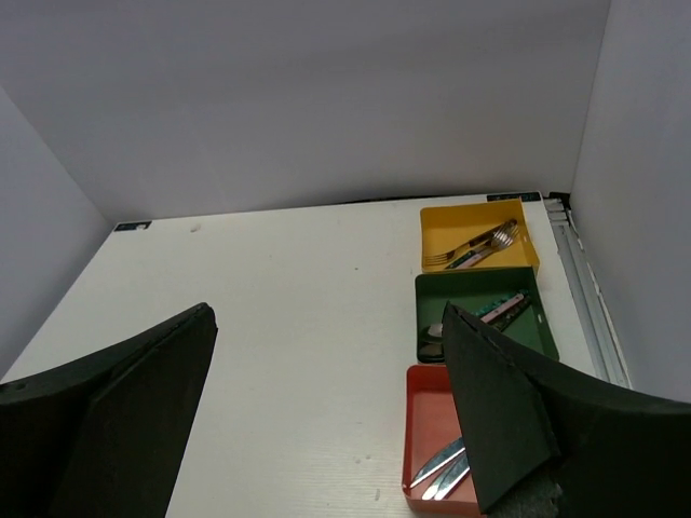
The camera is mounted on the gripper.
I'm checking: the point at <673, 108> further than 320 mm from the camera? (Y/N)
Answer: Y.
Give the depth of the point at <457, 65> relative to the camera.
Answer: Depth: 767 mm.
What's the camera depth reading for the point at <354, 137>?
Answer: Close to 915 mm.
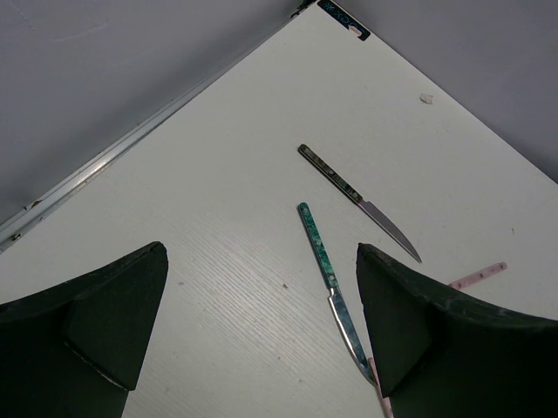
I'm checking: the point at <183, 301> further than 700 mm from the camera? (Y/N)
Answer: N.
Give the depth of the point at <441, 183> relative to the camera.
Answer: Depth: 543 mm.
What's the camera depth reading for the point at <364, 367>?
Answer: Close to 400 mm.
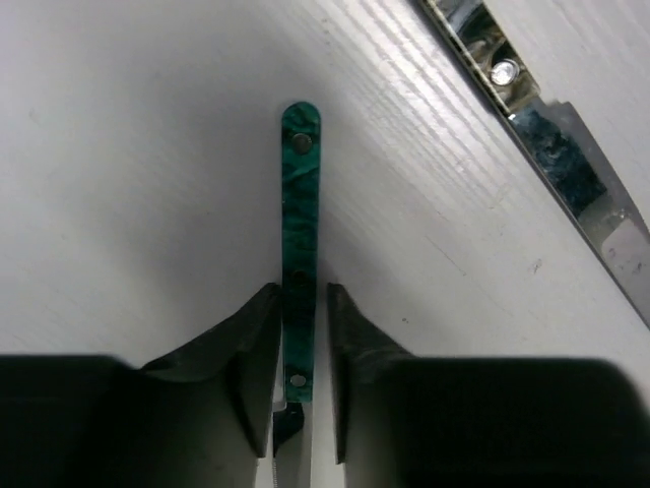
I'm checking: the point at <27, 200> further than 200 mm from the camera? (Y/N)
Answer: N.
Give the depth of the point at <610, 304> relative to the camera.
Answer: Depth: 152 mm.
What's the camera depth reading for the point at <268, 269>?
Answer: Close to 148 mm.
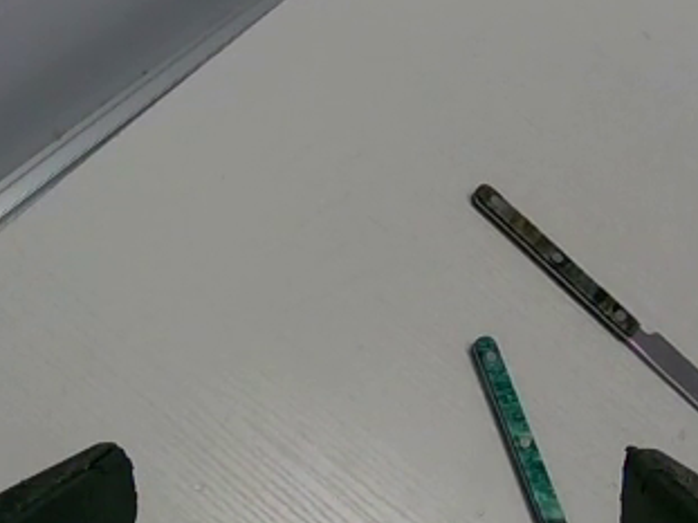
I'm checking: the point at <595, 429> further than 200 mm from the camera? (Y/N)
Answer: Y.
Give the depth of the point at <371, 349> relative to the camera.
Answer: Depth: 435 mm.
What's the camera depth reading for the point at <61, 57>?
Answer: Close to 456 mm.
